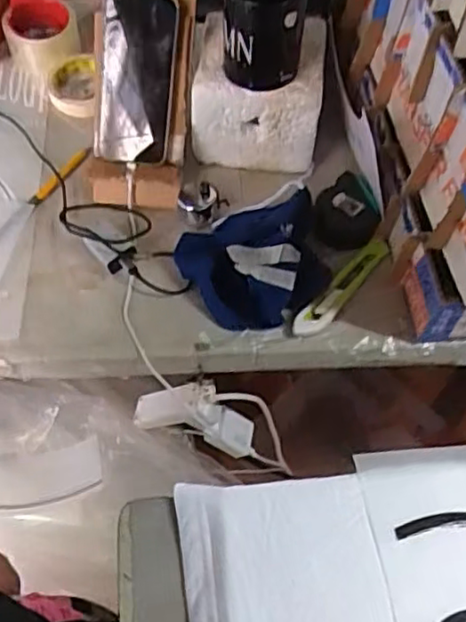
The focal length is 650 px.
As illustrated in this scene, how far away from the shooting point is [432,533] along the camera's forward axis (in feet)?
1.433

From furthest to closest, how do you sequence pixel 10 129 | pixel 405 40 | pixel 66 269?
pixel 10 129, pixel 66 269, pixel 405 40

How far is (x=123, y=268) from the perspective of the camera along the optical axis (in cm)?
71.4

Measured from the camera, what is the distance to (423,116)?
668 millimetres

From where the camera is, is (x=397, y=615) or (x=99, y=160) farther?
(x=99, y=160)

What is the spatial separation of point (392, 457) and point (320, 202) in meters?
0.354

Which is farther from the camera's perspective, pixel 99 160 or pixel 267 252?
pixel 99 160

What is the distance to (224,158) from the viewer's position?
80.0 cm

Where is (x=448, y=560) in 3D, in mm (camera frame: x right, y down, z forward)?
(144, 167, 428)

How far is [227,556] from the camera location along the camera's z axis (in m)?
0.426

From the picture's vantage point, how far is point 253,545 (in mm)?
427

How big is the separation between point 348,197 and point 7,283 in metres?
0.383

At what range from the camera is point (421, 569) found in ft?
1.388

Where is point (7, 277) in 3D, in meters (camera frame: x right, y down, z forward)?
(-0.247, -0.036, 0.703)

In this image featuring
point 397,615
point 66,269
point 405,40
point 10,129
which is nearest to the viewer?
point 397,615

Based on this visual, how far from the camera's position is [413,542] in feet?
1.419

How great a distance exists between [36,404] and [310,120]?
0.470 meters

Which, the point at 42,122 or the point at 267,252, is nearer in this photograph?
the point at 267,252

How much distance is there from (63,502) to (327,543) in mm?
443

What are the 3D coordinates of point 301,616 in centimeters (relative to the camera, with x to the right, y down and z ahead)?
(4.4, 19.7, 40.4)

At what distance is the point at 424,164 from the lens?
628 mm

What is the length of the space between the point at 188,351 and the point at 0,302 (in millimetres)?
211

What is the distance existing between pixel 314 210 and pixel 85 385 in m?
0.385
